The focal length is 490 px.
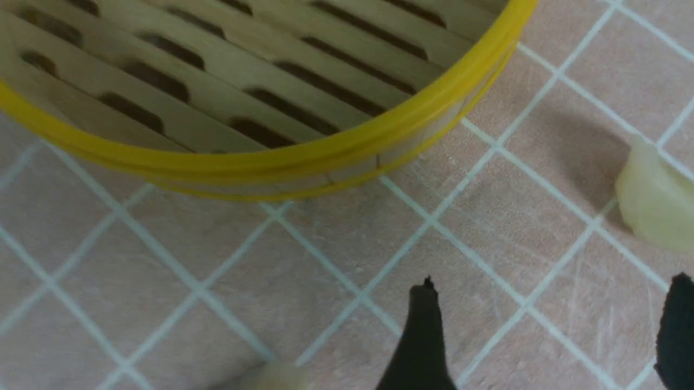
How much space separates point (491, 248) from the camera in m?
0.22

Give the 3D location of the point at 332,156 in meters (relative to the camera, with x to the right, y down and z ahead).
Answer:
(-0.008, -0.015, 0.156)

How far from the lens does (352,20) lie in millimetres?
218

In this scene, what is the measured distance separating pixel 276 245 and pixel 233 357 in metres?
0.05

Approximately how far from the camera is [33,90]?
0.21 meters

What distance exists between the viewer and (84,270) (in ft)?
0.74

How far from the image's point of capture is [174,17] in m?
0.22

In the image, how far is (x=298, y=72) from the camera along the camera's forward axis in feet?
0.71

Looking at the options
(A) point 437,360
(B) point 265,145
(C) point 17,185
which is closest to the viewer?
(A) point 437,360

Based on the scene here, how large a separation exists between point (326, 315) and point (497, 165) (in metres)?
0.10

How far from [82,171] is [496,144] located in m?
0.20

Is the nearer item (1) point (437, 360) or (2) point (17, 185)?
(1) point (437, 360)

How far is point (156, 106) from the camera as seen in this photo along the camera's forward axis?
211 millimetres

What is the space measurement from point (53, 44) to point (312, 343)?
0.17 metres

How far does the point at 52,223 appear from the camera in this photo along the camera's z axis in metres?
0.23

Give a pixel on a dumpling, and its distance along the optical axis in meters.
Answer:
(653, 200), 0.218 meters

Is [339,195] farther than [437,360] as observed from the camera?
Yes

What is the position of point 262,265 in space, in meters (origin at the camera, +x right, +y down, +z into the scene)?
(-0.043, 0.028, 0.221)
